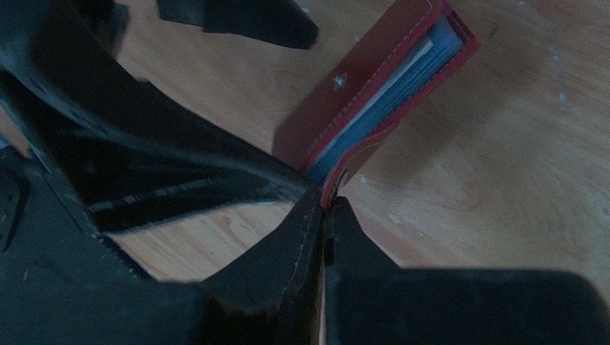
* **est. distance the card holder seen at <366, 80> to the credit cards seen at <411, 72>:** 17 millimetres
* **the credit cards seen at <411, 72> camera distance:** 158 millimetres
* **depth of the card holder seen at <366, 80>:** 166 millimetres
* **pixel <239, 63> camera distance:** 278 millimetres
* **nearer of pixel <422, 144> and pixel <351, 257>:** Pixel <351, 257>
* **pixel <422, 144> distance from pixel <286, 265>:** 153 millimetres
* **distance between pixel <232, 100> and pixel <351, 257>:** 209 millimetres
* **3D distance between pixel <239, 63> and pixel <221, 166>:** 141 millimetres
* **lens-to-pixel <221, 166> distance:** 154 millimetres
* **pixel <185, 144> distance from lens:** 138 millimetres
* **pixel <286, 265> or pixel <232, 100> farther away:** Pixel <232, 100>
